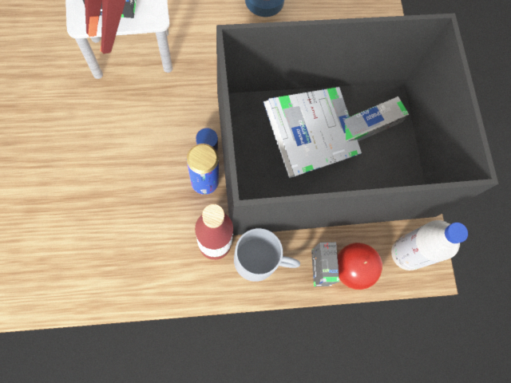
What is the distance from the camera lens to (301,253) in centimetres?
89.7

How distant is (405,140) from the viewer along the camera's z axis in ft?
3.193

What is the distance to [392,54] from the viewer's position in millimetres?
897

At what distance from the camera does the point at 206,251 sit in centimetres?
80.9

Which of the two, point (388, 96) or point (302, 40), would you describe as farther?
point (388, 96)

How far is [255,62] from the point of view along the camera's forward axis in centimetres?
87.3

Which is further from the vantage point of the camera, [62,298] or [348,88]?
[348,88]

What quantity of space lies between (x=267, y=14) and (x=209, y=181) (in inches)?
16.41

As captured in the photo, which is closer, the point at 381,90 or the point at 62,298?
the point at 62,298

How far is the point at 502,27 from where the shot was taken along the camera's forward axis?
2032mm

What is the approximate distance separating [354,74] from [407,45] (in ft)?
0.392

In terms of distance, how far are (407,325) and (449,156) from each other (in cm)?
98.4

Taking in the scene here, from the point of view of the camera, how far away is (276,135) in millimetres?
822

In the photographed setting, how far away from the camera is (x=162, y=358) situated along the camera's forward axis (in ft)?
5.162

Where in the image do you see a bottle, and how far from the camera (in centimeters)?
[428, 244], 76.3 centimeters

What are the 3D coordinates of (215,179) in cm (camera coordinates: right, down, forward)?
(-7.0, -2.2, 85.6)

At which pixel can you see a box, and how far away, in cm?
(325, 264), 80.8 cm

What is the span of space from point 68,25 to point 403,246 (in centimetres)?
69.9

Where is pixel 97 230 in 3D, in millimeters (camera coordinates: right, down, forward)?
(-291, 71, 882)
